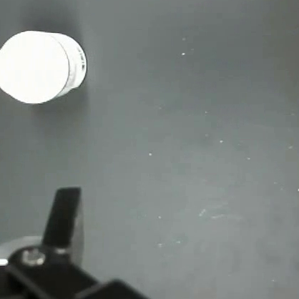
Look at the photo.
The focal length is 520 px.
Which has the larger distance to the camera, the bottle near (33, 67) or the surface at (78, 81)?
The surface at (78, 81) is further.
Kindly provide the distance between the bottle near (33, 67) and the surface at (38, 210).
Somewhere around 16.9 centimeters.
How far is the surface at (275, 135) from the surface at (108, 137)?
I get 15.2 centimeters.
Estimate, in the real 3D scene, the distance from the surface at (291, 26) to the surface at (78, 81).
Looks like 19.2 centimeters.
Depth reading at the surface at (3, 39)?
48.7 centimeters.
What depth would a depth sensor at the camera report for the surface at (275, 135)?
About 47.7 centimeters.
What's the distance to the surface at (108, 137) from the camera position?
49.4 centimeters.
